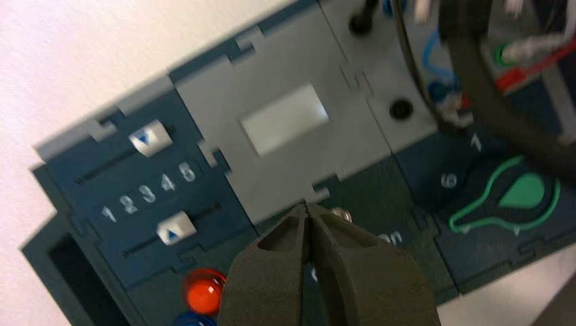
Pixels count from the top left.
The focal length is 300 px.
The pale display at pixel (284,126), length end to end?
4.9 cm
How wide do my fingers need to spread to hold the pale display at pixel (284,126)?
2.6 cm
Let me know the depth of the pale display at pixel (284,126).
18.1 cm
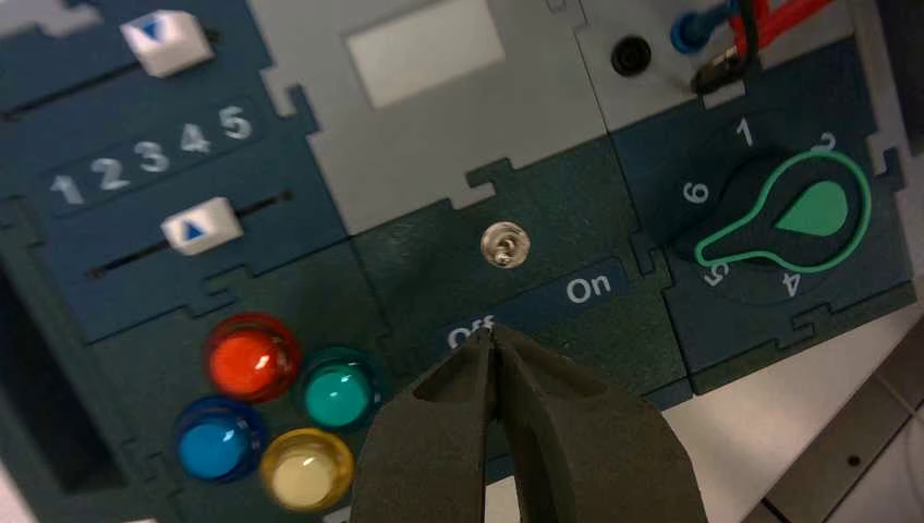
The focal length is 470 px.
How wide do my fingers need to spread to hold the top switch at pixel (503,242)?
1.8 cm
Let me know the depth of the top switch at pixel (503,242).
17.0 cm
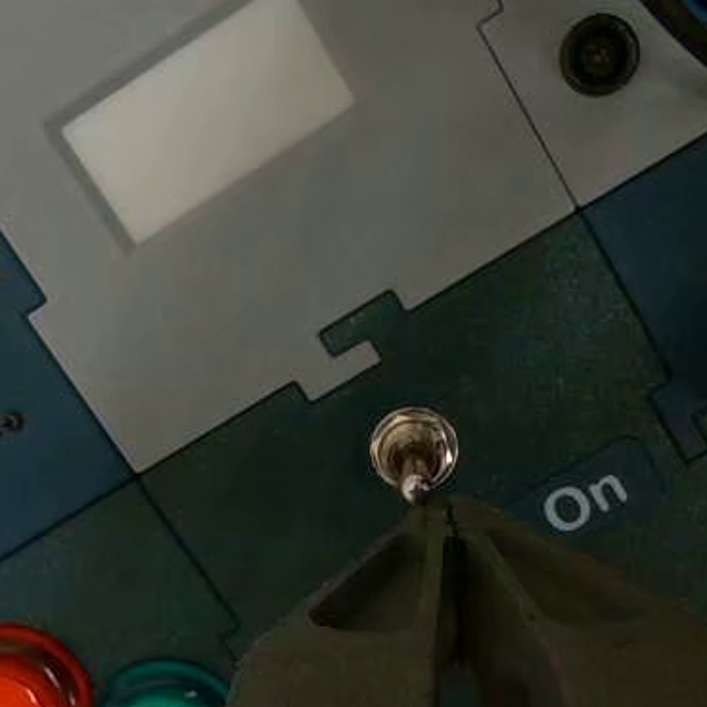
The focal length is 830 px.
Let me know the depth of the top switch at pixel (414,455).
16.1 cm
